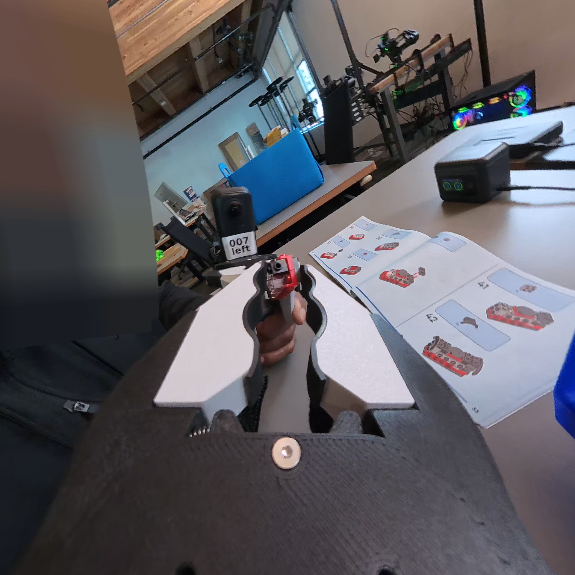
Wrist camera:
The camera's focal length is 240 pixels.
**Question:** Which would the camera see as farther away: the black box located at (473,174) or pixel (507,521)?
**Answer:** The black box located at (473,174)

